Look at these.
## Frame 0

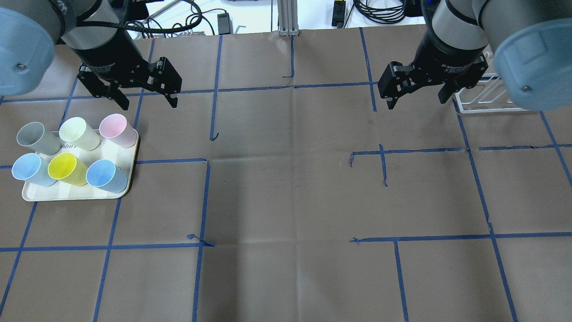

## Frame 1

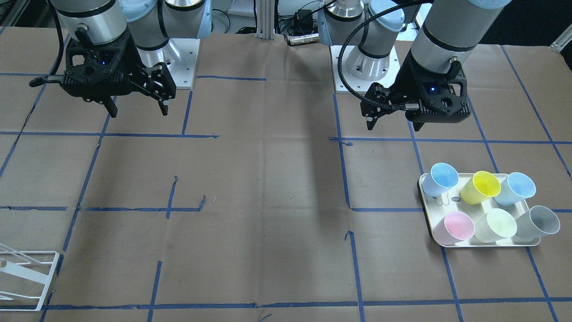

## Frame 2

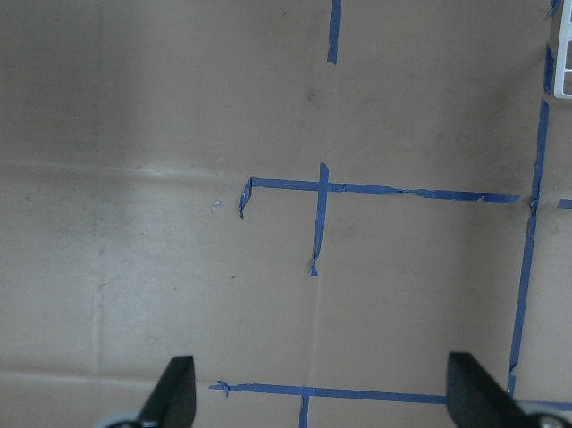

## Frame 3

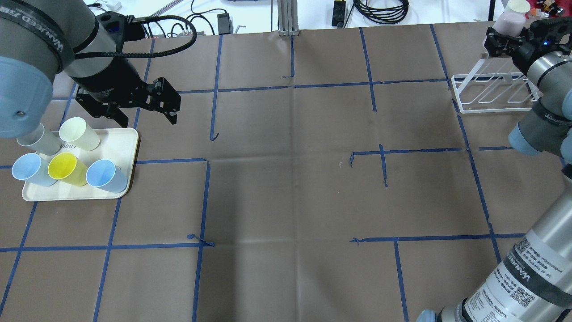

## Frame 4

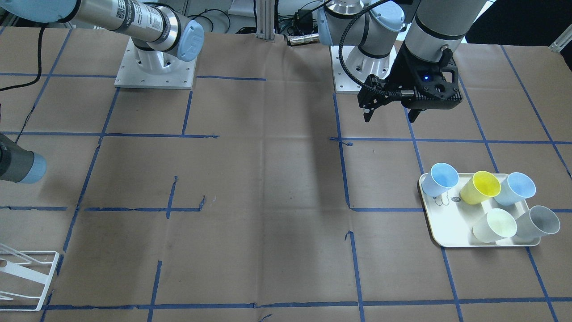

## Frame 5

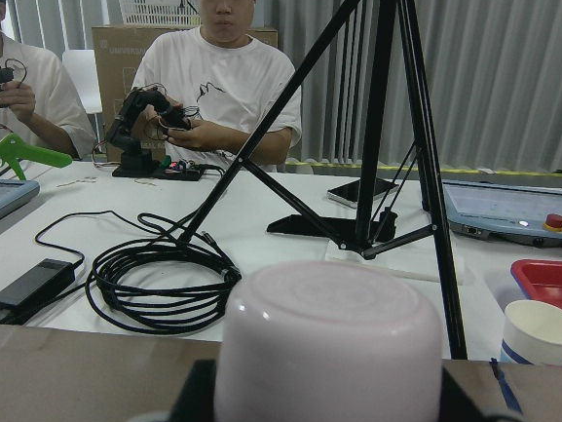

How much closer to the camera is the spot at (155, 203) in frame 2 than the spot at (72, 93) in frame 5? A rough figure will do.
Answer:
97 cm
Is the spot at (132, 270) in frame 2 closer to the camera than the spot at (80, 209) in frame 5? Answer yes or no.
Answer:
Yes
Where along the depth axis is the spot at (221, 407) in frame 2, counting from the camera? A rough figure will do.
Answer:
49 cm
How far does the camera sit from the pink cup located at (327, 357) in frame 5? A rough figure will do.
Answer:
10 cm
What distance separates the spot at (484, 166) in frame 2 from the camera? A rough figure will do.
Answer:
46 cm
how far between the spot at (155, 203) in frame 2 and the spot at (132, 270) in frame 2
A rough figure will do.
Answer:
8 cm
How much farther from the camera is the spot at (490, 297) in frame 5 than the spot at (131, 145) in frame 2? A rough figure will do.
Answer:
18 cm
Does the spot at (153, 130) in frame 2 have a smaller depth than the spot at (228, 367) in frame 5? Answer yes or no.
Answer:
No
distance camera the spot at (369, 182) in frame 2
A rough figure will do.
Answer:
47 cm
